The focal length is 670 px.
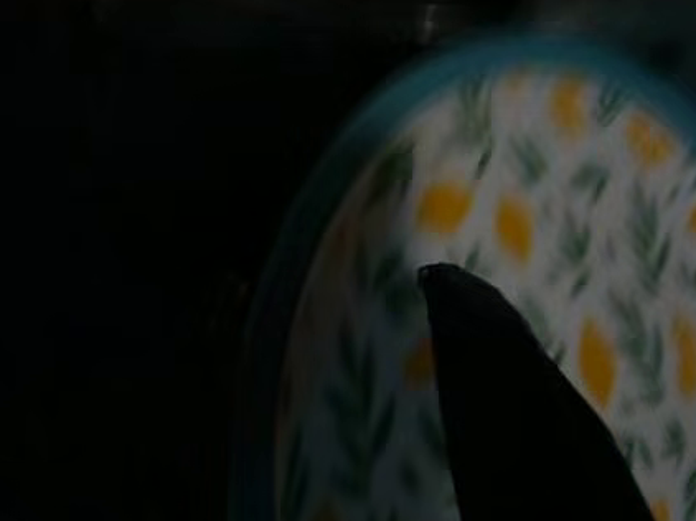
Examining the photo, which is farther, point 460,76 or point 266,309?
point 460,76

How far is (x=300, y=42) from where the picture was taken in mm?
168

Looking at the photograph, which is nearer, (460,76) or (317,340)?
(317,340)

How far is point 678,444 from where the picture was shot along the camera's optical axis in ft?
0.64

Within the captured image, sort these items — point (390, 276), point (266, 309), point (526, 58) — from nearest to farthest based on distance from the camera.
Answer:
point (266, 309) → point (390, 276) → point (526, 58)

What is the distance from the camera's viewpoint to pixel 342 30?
0.579 ft

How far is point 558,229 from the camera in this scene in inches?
7.22

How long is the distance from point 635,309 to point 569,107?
0.193 ft

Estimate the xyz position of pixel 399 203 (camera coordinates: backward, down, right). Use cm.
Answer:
(-15.1, -1.3, 1.2)

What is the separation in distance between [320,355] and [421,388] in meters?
0.03

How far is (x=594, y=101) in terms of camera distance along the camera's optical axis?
0.630 ft

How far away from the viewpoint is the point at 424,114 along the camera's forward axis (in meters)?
0.16

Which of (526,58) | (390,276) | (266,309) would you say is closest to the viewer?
(266,309)

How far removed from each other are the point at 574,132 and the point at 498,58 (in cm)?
3.3

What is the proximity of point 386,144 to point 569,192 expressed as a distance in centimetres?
6.5

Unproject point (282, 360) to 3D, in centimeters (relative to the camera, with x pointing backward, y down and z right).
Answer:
(-12.5, 1.8, -1.2)

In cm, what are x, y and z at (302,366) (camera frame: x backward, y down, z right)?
(-13.0, 2.0, -0.9)

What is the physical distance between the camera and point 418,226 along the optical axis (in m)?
0.16

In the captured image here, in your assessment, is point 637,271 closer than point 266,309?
No

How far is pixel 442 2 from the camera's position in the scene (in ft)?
0.65

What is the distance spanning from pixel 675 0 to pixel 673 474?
15.4 centimetres

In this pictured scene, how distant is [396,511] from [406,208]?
64mm

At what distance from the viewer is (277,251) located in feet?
0.42
